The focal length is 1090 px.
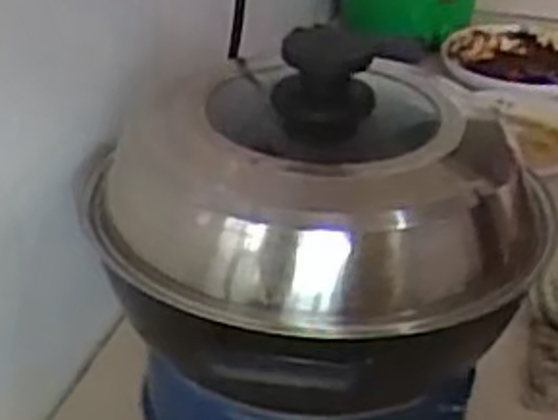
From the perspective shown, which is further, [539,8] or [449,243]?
[539,8]

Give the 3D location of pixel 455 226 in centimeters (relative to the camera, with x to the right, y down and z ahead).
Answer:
(10.9, 1.0, 68.0)

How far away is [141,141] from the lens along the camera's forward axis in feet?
2.41

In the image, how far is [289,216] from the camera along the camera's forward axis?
0.66 m

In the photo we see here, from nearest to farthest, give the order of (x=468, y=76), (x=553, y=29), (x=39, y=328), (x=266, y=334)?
(x=266, y=334) < (x=39, y=328) < (x=468, y=76) < (x=553, y=29)

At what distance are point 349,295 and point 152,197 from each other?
15.5cm

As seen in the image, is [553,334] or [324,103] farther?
[553,334]

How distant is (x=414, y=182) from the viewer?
2.229 ft

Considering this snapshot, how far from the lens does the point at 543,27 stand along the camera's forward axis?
1563mm

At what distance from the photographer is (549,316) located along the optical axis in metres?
0.97

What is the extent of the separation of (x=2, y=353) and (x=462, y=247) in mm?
389

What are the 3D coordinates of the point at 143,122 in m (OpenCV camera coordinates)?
(-0.092, -0.059, 0.744)

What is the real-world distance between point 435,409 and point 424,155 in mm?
193

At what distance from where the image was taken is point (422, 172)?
69.0 cm

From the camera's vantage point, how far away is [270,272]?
0.68 meters

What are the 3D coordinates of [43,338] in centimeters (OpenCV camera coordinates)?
(-19.0, 10.3, 87.4)

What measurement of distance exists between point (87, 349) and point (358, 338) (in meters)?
0.32

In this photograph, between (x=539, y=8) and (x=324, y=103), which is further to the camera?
(x=539, y=8)

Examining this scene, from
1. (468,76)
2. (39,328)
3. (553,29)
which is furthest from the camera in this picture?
(553,29)

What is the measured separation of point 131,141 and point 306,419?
0.22 metres

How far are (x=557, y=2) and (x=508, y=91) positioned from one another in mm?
324

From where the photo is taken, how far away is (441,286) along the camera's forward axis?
2.241ft

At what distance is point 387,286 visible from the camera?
66.8 centimetres
